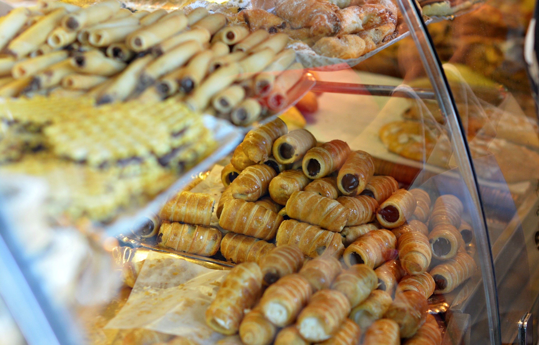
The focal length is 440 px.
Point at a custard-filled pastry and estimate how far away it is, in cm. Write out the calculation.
Pixel: (234, 298)
Edges: (215, 331), (255, 263)
Size in the image = √((255 − 215)² + (331 − 263)²) = 79 px
Actual size ≈ 8.5 cm
Depth = focal length × actual size / size in the image = 440 × 8.5 / 79 = 47.3 cm
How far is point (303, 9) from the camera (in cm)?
56.9
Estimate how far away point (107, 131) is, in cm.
39.1
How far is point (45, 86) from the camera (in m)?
0.410
